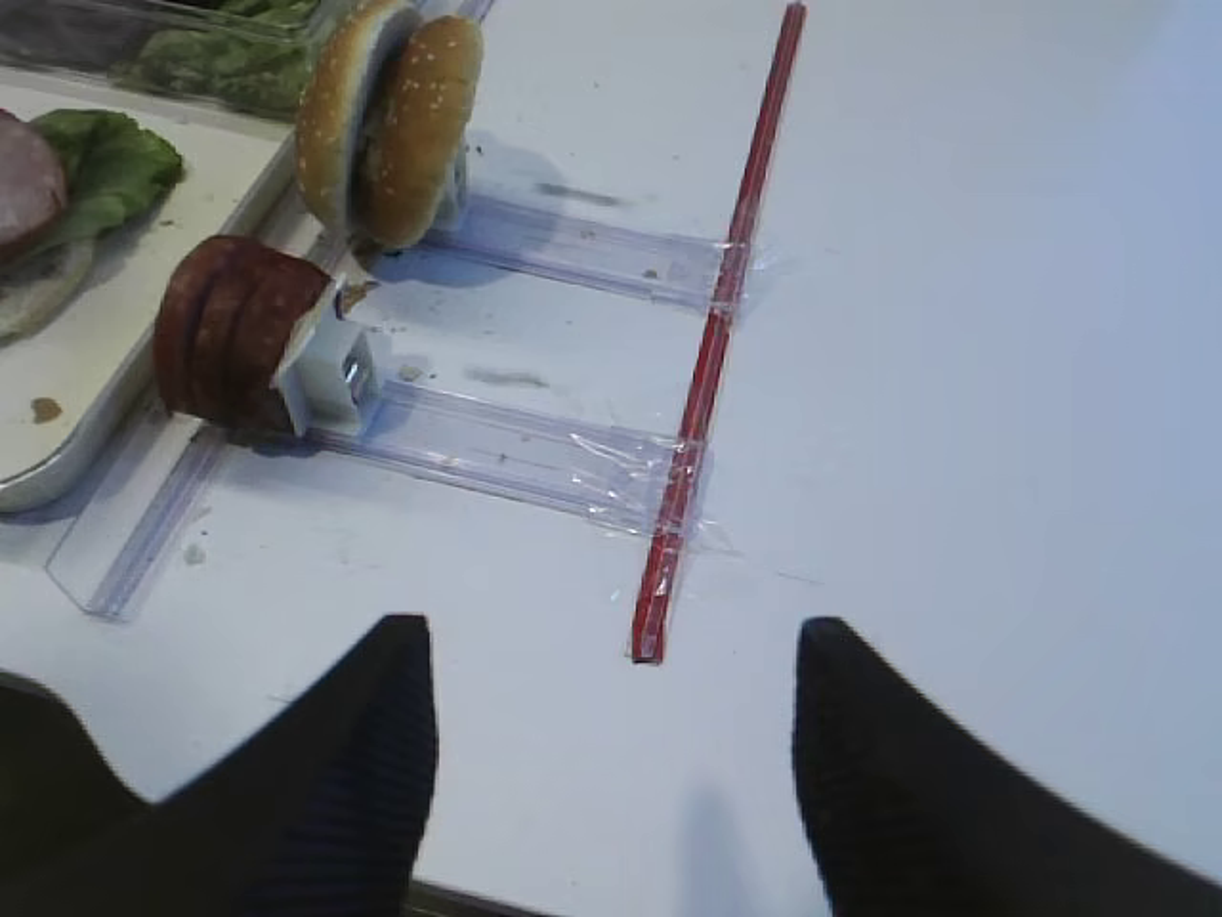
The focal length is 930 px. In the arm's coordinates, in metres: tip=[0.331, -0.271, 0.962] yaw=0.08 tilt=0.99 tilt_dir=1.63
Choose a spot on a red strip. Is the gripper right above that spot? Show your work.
Red strip: pixel (707, 377)
Where the gripper would land: (584, 902)
Gap right in the image ≈ 0.045 m
Gap up in the image ≈ 0.186 m
Image right, in the arm's axes = (cos(yaw), sin(yaw)) = (cos(0.08), sin(0.08)) = (0.997, 0.080)
Image up, in the arm's axes = (-sin(yaw), cos(yaw)) = (-0.080, 0.997)
Move = gap right × image right + gap up × image up = 0.045 × (0.997, 0.080) + 0.186 × (-0.080, 0.997) = (0.030, 0.189) m
New position = tip + move = (0.331, -0.271) + (0.030, 0.189) = (0.361, -0.082) m
Distance to move = √(0.030² + 0.189²) = 0.191 m
Lined up (within 0.02 m)? 0.191 ≥ 0.02, so no
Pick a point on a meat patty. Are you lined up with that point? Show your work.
Meat patty: pixel (31, 170)
Where the gripper would land: (584, 902)
Gap right in the image ≈ -0.205 m
Gap up in the image ≈ 0.229 m
Image right, in the arm's axes = (cos(yaw), sin(yaw)) = (cos(0.08), sin(0.08)) = (0.997, 0.080)
Image up, in the arm's axes = (-sin(yaw), cos(yaw)) = (-0.080, 0.997)
Move = gap right × image right + gap up × image up = -0.205 × (0.997, 0.080) + 0.229 × (-0.080, 0.997) = (-0.223, 0.212) m
New position = tip + move = (0.331, -0.271) + (-0.223, 0.212) = (0.108, -0.059) m
Distance to move = √((-0.223)² + 0.212²) = 0.308 m
Lined up (within 0.02 m)? 0.308 ≥ 0.02, so no
